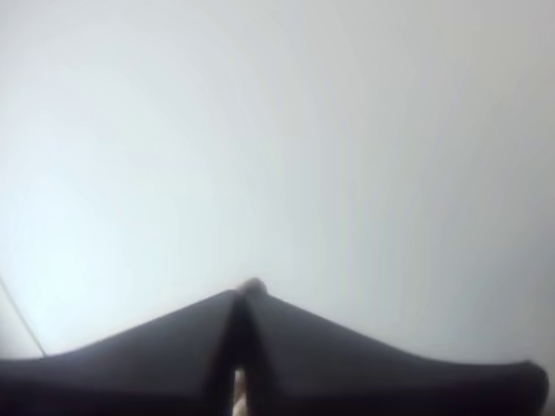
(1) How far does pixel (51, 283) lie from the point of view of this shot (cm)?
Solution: 103.0
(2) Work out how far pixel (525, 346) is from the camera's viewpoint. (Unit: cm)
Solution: 59.0
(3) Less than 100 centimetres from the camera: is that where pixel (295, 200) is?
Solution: Yep
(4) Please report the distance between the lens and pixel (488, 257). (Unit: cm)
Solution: 57.2
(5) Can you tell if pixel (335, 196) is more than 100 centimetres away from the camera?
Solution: Nope
